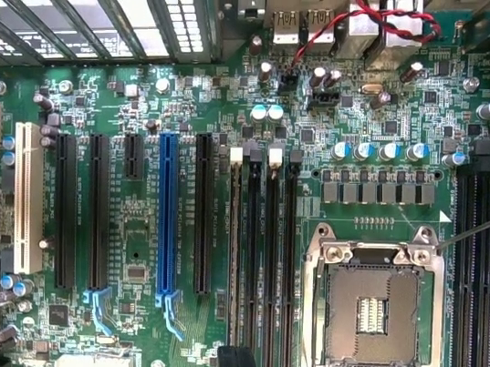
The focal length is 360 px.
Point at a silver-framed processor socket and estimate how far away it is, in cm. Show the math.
Location: (371, 312)
Endpoints: (300, 317), (442, 320)
Span in the image = sqrt((442 - 300)**2 + (320 - 317)**2) = 142 px
Real span ~ 7.9 cm
Distance = focal length * real span / span in the image = 360 * 7.9 / 142 = 20.0 cm
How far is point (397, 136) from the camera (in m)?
0.20
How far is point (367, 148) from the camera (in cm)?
19.4
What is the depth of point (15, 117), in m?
0.22
